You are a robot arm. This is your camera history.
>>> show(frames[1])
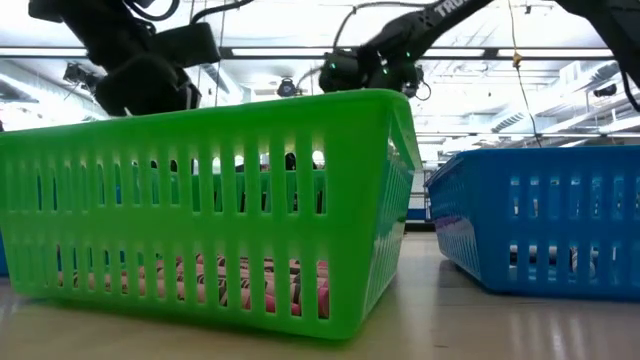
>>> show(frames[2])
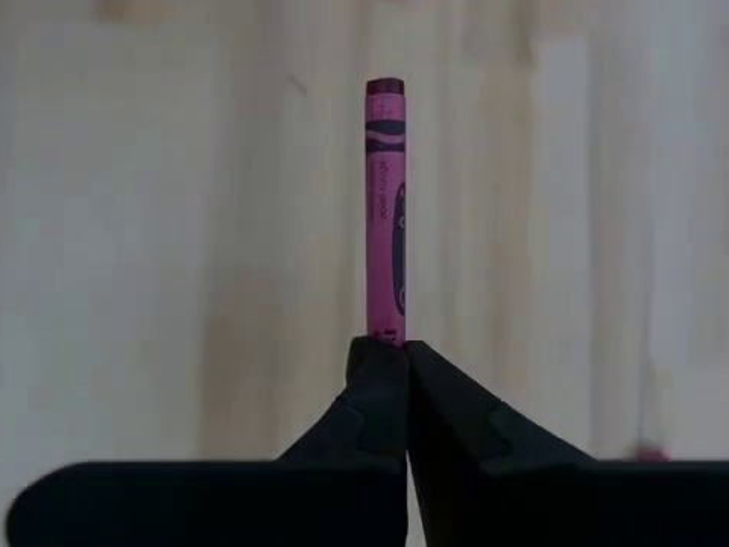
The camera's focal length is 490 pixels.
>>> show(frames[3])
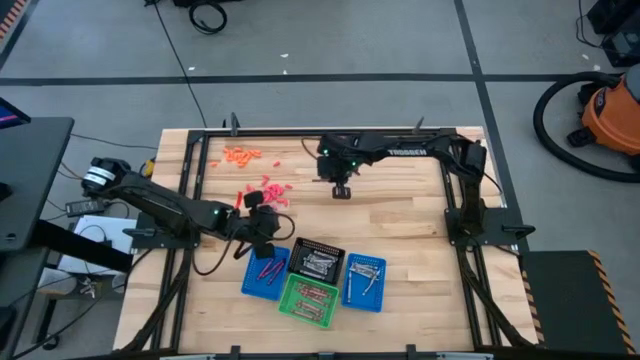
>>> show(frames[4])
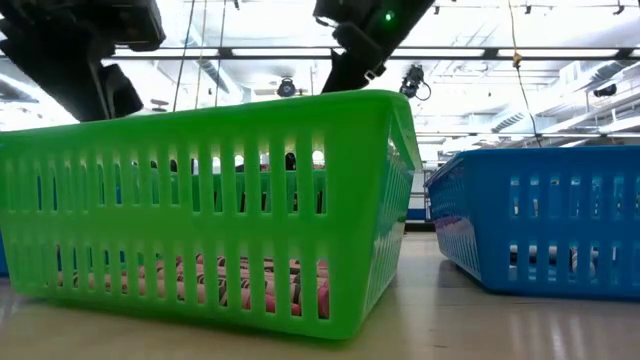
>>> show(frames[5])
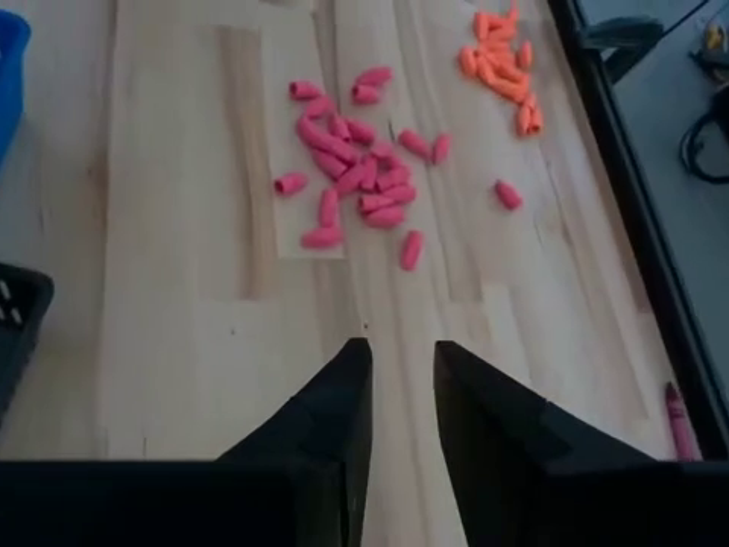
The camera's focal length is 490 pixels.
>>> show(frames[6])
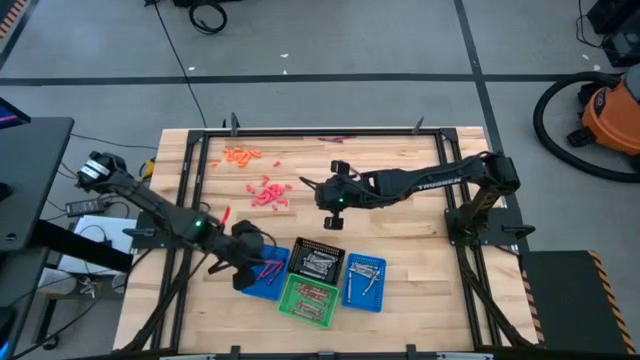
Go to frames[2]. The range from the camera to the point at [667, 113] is 19.1 cm.
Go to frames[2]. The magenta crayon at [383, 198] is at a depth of 10.2 cm.
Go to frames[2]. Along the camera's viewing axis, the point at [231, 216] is 17.7 cm out.
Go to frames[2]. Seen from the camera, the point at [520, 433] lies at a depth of 6.5 cm.
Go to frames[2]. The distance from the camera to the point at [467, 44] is 18.6 cm.
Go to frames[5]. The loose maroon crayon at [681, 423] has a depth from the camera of 35.2 cm.
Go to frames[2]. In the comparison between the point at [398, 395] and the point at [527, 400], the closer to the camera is the point at [398, 395].
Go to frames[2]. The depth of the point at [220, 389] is 17.5 cm.
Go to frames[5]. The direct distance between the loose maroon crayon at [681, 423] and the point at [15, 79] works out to 45.9 cm.
